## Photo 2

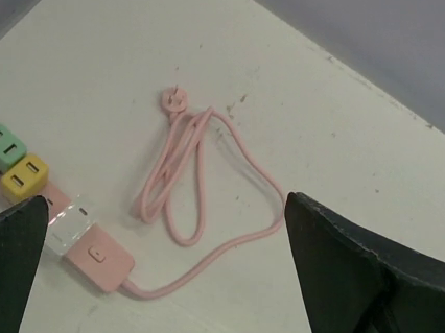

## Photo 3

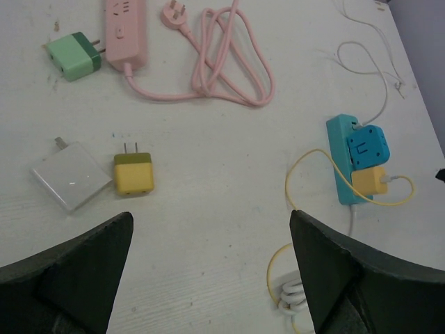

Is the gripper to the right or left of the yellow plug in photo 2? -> right
